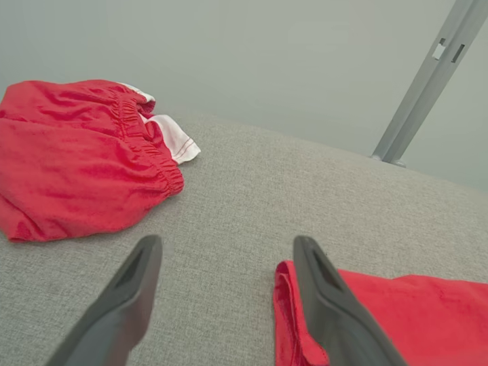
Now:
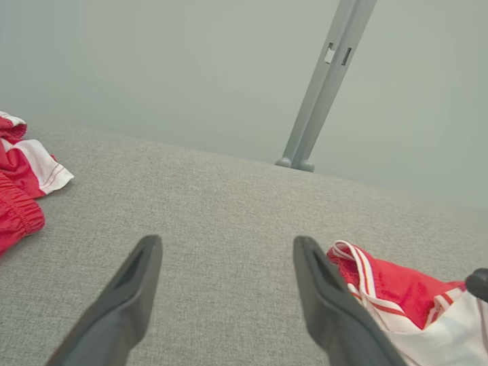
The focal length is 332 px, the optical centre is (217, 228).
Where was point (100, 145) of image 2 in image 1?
[215, 125]
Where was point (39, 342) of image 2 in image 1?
[185, 288]
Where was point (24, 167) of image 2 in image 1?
[159, 138]
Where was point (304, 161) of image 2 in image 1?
[395, 160]
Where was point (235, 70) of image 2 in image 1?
[337, 62]
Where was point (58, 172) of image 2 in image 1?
[189, 145]
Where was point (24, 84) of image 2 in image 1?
[133, 67]
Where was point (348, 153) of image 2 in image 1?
[445, 156]
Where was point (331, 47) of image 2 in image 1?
[442, 43]
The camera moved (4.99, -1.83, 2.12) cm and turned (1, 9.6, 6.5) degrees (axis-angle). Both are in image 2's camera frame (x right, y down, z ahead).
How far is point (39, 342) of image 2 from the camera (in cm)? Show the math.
In image 1: (185, 288)
Lens distortion: small
With the camera's turn undone = (185, 288) rotated by (-1, -9.6, -6.5) degrees = (135, 302)
Disparity in x = 135 − 39 = 96 px
Pixels from centre = 135 − 217 = -82 px
Depth = (focal length × move right − pixels from centre × move ahead) / disparity = (332 × 4.99 − (-82) × 2.12) / 96 = (1656.68 − (-173.84)) / 96 = 1830.52 / 96 = 19.1 cm
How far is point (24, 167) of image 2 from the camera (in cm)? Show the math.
In image 1: (159, 138)
Lens distortion: small
With the camera's turn undone = (159, 138) rotated by (-1, -9.6, -6.5) degrees = (90, 151)
Disparity in x = 90 − 24 = 66 px
Pixels from centre = 90 − 217 = -127 px
Depth = (focal length × move right − pixels from centre × move ahead) / disparity = (332 × 4.99 − (-127) × 2.12) / 66 = (1656.68 − (-269.24)) / 66 = 1925.92 / 66 = 29.2 cm
